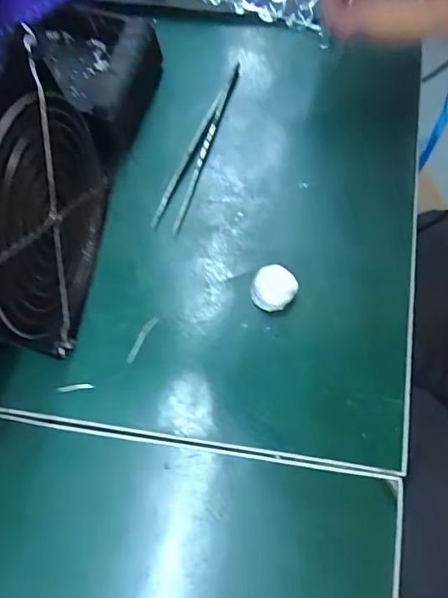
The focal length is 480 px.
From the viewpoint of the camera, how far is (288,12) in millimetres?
325

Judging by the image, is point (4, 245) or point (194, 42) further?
point (194, 42)

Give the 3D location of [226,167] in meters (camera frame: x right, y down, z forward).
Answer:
(0.002, -0.083, 0.305)

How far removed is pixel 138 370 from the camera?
275 mm

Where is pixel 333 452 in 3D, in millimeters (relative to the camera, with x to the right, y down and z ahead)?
(59, 82, 261)

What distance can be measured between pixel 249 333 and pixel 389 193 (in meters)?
0.131

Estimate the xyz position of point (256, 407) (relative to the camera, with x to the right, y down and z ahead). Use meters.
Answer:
(0.018, 0.059, 0.269)

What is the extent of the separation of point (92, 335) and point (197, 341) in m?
0.060

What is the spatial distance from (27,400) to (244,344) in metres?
0.122

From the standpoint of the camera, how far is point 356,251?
0.968 feet

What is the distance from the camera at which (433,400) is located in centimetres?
41.1

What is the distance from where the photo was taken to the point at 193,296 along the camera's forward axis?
286 mm

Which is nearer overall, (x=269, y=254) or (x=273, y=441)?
(x=273, y=441)

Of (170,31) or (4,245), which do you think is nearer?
(4,245)

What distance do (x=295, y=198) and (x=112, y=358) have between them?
0.482 feet

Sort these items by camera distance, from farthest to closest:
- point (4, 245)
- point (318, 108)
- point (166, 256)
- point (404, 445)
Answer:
point (318, 108) > point (166, 256) > point (404, 445) > point (4, 245)

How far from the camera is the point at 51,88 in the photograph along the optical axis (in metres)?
0.217

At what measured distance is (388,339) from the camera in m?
0.275

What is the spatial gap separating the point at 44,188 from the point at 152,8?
0.195 m

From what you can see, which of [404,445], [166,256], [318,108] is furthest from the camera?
[318,108]

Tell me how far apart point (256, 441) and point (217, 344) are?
2.23 inches

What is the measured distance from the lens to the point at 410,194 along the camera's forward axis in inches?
11.97

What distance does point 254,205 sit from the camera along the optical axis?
30.0 cm
